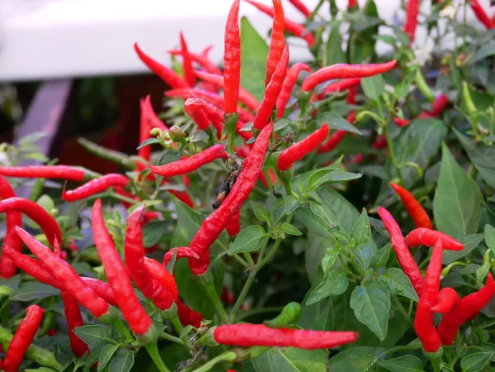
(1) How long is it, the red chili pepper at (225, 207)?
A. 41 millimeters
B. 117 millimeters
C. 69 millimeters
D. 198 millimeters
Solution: C. 69 millimeters
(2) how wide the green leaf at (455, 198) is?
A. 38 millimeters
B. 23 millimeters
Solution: B. 23 millimeters
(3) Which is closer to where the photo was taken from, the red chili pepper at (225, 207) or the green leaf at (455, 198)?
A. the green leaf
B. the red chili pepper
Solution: B. the red chili pepper
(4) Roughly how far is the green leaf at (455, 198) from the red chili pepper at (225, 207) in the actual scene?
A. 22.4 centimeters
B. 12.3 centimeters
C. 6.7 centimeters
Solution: B. 12.3 centimeters
